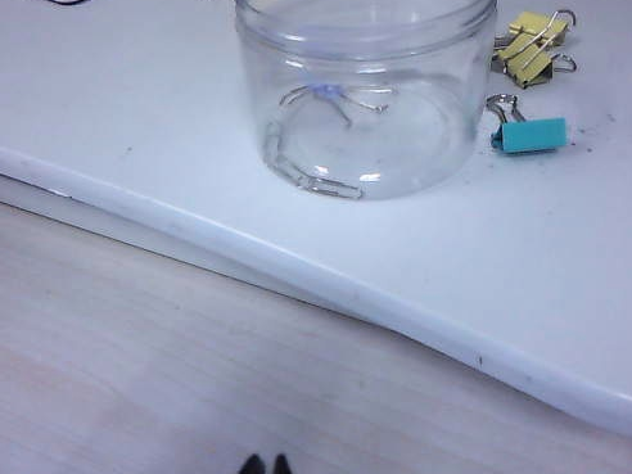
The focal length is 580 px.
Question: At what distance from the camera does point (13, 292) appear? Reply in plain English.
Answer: 28.7 cm, roughly.

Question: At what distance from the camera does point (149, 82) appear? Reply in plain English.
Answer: 30.8 cm, roughly.

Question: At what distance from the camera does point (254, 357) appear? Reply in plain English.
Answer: 25.2 cm, roughly.

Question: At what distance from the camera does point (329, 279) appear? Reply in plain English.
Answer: 20.5 cm, roughly.

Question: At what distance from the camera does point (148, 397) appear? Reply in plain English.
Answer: 24.1 cm, roughly.

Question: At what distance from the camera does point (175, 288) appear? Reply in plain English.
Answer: 28.3 cm, roughly.

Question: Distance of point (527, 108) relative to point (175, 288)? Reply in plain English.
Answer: 18.6 cm

